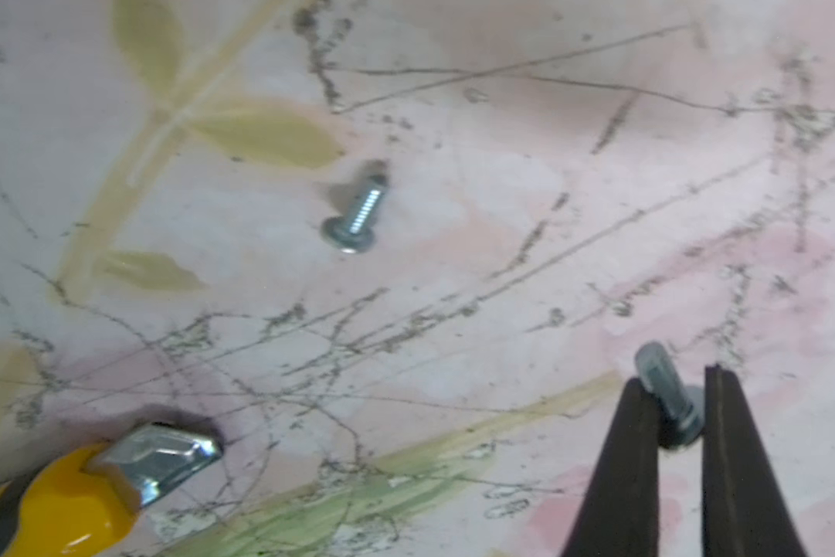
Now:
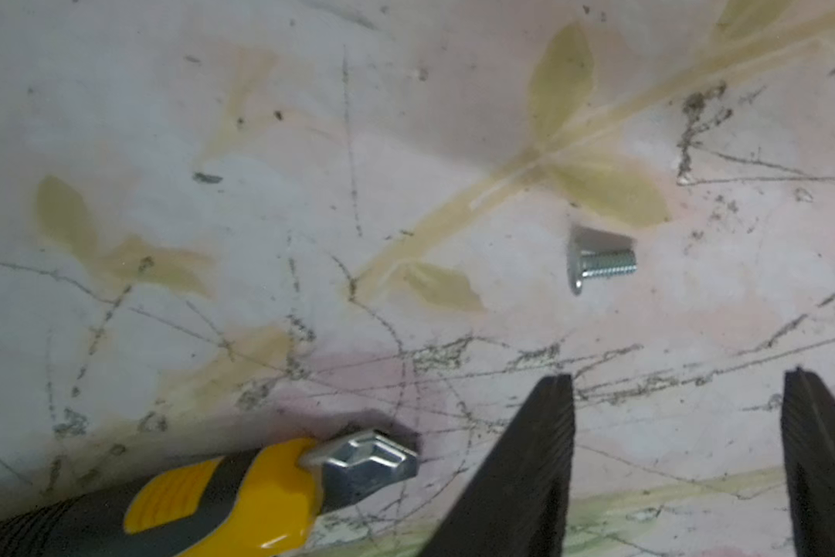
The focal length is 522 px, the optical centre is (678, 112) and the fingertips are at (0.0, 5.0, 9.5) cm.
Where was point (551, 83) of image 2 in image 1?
[138, 34]
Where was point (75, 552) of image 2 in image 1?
out of view
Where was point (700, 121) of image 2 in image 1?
[321, 39]
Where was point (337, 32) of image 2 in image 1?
out of view
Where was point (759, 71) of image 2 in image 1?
out of view
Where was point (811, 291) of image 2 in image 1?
[538, 196]
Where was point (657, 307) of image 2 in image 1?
[381, 245]
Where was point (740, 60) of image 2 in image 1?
out of view
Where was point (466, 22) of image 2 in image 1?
out of view
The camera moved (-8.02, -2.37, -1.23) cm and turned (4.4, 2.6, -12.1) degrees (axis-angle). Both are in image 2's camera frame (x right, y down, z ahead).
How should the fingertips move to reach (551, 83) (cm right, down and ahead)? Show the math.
Match in image 1: (138, 34)
Lens distortion: small
Without the rotation = (138, 34) rotated by (-4.4, -2.6, 12.1) degrees = (122, -46)
Disparity in x = 122 − 551 = -429 px
Pixels from centre = 122 − 678 = -556 px
Depth = (focal length × move right − pixels from centre × move ahead) / disparity = (522 × (-8.02) − (-556) × (-1.23)) / (-429) = (-4186.44 − 683.88) / (-429) = -4870.32 / (-429) = 11.4 cm
Right of the camera = (x − centre x) × depth / focal length = (551 − 678) × 11.4 / 522 = -2.8 cm
Down from the camera = (y − centre y) × depth / focal length = (83 − 112) × 11.4 / 522 = -0.6 cm
From the fingertips = (right, down, depth) − fingertips = (-2.8, -0.6, 11.4) − (0.0, 5.0, 9.5) = (-2.8, -5.6, 1.9) cm
Between the fingers? no
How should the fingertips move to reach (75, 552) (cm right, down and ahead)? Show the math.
Match in image 1: out of view, so can't triangulate
Depth ≈ 12.8 cm
Right of the camera ≈ -14.8 cm
Down from the camera ≈ 10.2 cm
From the fingertips = (right, down, depth) − fingertips = (-14.8, 10.2, 12.8) − (0.0, 5.0, 9.5) = (-14.8, 5.2, 3.3) cm
Between the fingers? no
